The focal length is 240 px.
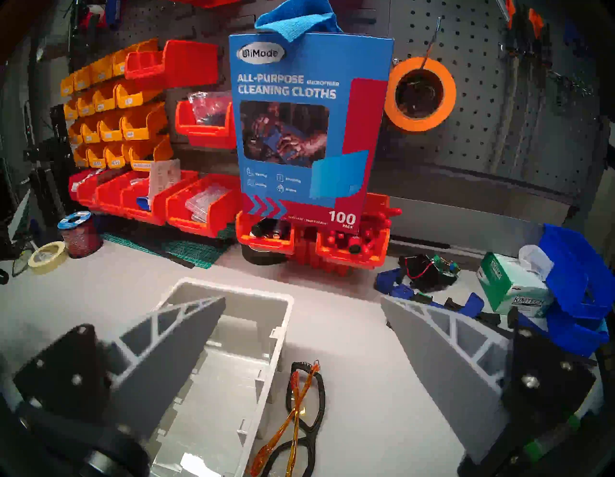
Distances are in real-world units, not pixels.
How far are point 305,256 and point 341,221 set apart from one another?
0.592 feet

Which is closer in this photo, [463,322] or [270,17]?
[463,322]

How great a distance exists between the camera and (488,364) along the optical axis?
5.8cm

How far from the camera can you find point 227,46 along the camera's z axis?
40.8cm

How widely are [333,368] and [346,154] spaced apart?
28.6 cm

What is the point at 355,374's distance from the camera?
308 mm

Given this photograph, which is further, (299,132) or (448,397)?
(299,132)

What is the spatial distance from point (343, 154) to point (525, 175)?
37.8 cm

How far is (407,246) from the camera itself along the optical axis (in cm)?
58.1

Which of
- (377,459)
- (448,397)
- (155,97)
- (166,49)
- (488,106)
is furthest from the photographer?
(155,97)

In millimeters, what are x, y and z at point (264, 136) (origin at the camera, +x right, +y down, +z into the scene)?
(-49, -124, 287)

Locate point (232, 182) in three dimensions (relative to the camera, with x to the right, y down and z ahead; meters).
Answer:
(-0.161, -0.122, 0.523)

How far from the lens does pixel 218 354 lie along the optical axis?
1.075 feet

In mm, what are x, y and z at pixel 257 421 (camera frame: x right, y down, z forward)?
(-34, 139, 158)

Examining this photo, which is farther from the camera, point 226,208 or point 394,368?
point 226,208

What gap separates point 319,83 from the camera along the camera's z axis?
0.238 meters

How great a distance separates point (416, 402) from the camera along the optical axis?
0.272 m

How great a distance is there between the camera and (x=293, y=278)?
47.1cm

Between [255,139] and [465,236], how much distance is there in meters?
0.430

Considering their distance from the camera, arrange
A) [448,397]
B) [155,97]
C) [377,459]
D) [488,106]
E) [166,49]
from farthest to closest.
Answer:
[155,97], [488,106], [166,49], [377,459], [448,397]

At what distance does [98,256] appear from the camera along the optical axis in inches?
19.99

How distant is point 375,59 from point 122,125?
1.897 ft

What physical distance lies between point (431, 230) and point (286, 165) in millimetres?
327
